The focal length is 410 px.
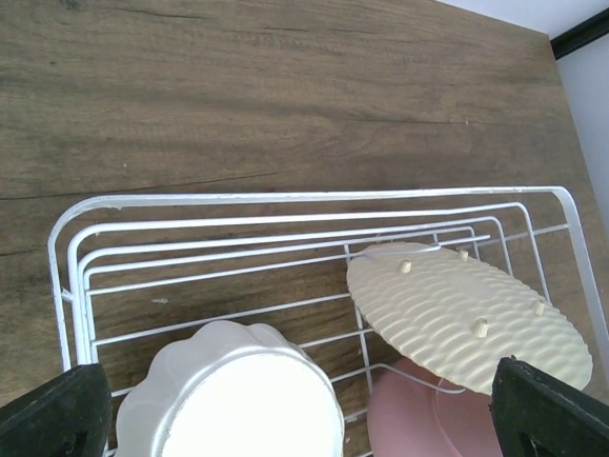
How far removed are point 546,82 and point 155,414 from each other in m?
0.73

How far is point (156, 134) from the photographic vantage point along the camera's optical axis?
29.3 cm

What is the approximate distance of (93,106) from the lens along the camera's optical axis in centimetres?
27.4

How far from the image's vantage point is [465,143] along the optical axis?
50.2 centimetres

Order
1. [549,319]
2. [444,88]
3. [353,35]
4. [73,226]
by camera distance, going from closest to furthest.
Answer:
[73,226]
[549,319]
[353,35]
[444,88]

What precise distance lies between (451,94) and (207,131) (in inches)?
13.05

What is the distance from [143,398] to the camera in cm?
21.9

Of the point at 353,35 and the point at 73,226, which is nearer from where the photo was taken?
the point at 73,226

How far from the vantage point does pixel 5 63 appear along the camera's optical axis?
25.0 cm

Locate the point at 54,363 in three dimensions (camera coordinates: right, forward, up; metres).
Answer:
(-0.144, 0.230, -0.078)

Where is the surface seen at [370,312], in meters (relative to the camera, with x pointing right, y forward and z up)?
(0.044, 0.272, -0.055)

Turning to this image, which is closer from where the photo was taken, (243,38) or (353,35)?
(243,38)

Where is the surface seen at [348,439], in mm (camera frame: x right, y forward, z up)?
(35, 324, -168)

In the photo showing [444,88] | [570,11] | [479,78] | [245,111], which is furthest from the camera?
[570,11]

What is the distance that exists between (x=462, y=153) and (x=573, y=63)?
42.1 cm

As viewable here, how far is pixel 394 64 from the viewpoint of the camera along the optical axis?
0.46m

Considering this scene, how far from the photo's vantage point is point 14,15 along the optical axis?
0.850 feet

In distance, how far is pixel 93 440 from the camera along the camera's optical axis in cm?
8.6

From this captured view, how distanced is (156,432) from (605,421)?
194 mm

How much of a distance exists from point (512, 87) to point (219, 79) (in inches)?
18.22

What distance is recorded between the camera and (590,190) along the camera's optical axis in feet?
2.19

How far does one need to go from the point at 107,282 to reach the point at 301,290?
0.471ft

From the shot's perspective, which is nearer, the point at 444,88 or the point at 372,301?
the point at 372,301
